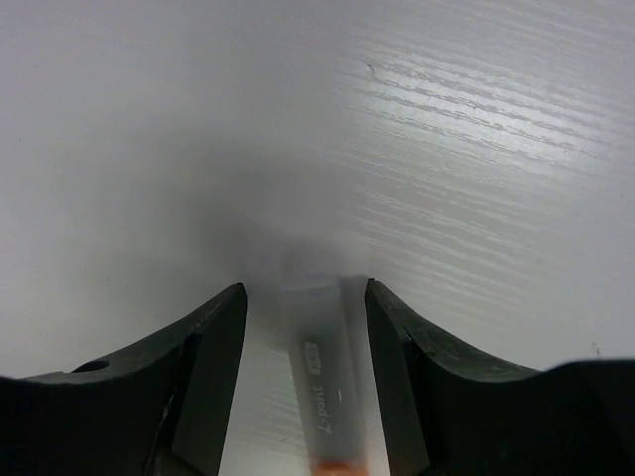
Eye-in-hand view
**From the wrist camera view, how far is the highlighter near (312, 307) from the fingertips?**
7mm away.

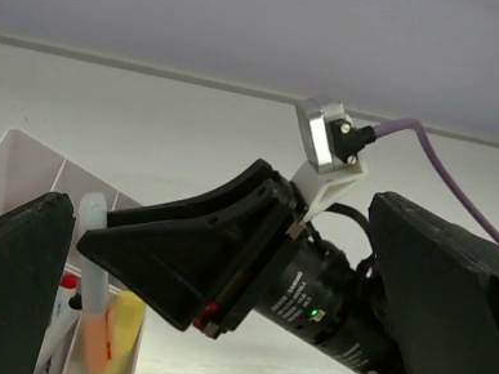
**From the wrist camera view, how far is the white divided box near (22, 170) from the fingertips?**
327mm away.

